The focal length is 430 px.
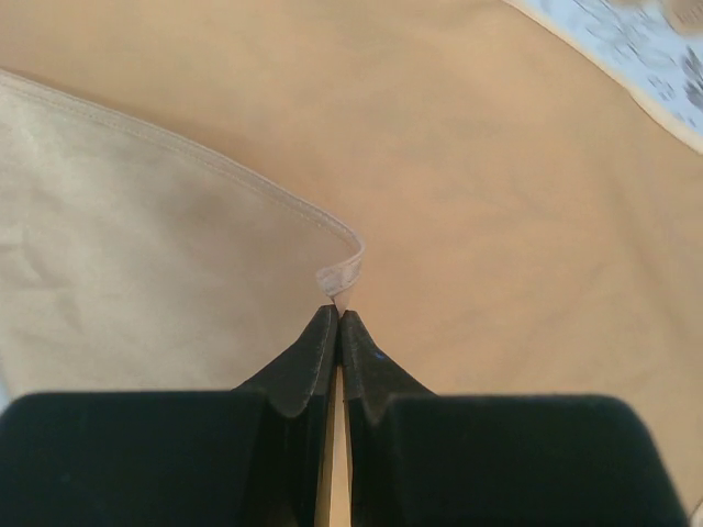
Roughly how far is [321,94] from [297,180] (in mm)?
44

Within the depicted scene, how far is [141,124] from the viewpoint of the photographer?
202 millimetres

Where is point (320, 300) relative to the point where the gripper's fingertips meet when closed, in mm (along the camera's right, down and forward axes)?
(-9, -3, 52)

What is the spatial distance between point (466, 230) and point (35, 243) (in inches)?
8.19

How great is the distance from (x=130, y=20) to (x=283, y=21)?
0.244ft

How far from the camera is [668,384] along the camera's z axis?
232mm

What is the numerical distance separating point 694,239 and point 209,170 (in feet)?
0.836

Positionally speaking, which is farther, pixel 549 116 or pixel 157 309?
pixel 549 116

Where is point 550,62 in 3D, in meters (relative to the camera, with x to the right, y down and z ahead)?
(0.107, -0.105, 0.218)

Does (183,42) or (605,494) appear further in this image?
(183,42)

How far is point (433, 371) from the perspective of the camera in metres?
0.225

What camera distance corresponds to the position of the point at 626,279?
227 millimetres

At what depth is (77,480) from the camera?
30mm

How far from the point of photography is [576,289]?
226 mm

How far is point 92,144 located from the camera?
19.9cm

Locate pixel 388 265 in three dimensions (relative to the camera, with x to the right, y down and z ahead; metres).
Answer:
(0.023, -0.001, 0.220)

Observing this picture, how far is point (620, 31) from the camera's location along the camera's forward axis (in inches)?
8.66

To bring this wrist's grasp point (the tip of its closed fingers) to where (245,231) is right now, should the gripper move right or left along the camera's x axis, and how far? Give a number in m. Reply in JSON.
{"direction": "left", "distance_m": 0.044}

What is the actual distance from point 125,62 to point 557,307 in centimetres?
25.1

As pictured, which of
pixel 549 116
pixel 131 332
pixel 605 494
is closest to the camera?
pixel 605 494

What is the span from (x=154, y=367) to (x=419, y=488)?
19.4cm

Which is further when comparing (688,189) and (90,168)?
(688,189)

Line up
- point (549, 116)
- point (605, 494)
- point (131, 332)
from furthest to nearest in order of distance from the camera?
point (549, 116) > point (131, 332) > point (605, 494)

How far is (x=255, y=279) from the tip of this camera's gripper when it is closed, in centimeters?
6.5

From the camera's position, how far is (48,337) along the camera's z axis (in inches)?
7.77

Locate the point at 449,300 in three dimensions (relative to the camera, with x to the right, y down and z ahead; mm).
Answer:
(55, 17, 223)

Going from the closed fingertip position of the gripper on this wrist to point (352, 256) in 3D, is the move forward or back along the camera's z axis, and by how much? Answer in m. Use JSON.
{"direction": "forward", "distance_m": 0.060}
